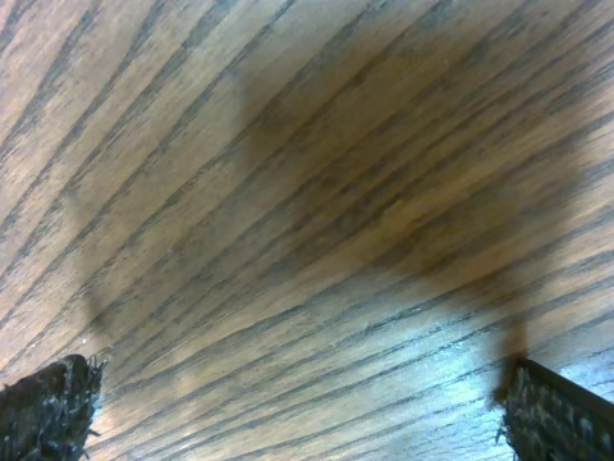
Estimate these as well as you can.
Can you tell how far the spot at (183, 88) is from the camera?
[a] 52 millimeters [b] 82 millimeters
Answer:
b
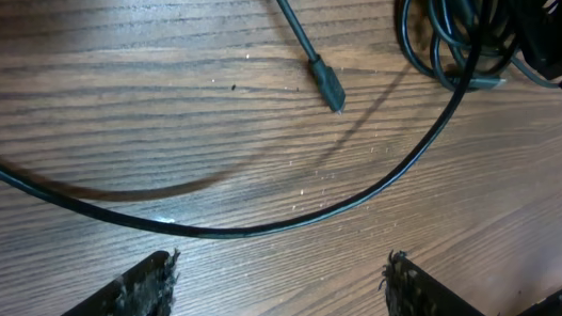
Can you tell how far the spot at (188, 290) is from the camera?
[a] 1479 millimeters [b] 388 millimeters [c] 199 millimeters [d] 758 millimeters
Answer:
c
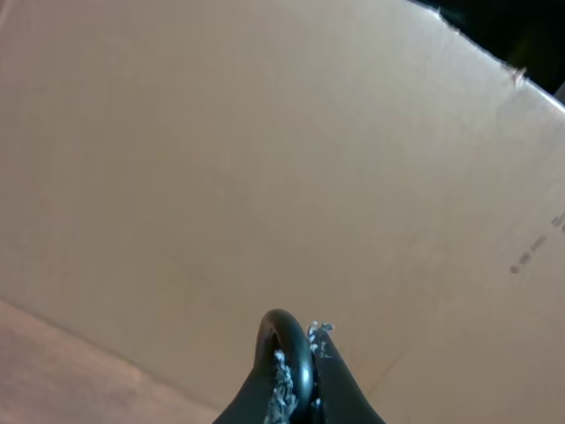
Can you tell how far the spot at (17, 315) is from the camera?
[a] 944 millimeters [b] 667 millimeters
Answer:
b
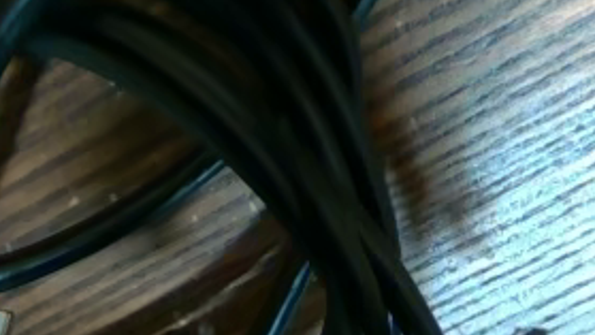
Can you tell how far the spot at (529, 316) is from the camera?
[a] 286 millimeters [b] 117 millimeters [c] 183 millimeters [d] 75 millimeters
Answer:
b
